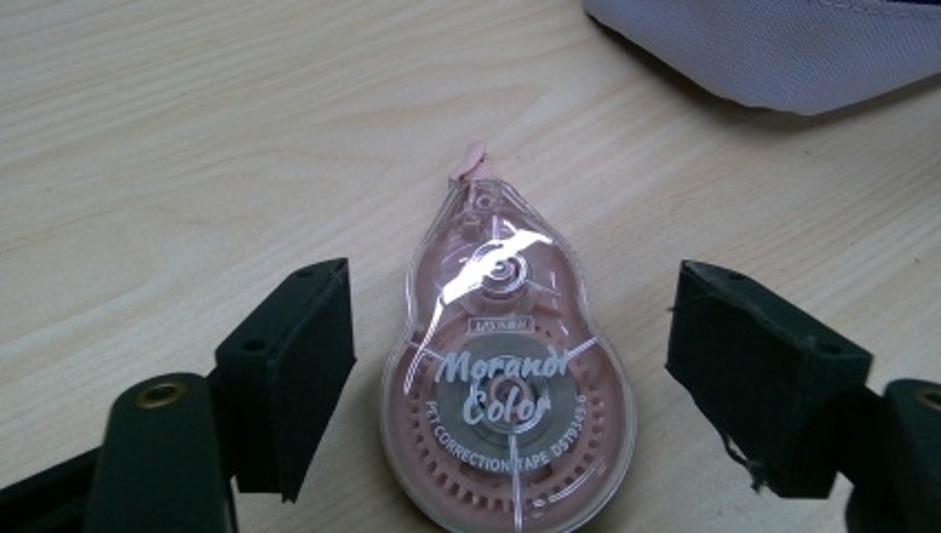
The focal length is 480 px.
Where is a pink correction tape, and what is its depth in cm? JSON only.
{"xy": [507, 405], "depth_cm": 9.4}
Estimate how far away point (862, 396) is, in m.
0.064
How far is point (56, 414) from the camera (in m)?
0.108
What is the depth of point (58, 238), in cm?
13.0
